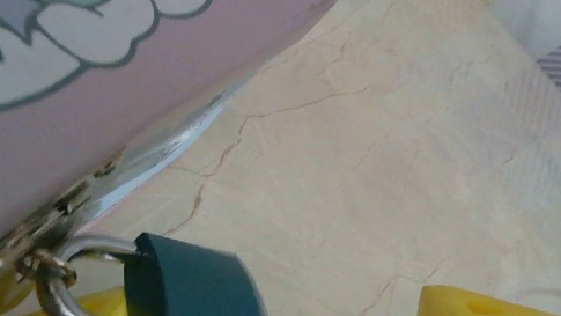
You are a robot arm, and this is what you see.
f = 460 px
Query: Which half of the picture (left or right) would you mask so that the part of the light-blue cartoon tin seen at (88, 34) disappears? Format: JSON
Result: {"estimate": "left"}
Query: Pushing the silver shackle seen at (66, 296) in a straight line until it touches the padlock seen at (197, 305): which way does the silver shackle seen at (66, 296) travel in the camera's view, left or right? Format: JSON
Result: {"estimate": "right"}
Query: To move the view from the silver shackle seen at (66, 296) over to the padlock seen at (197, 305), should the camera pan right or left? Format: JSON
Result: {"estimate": "right"}
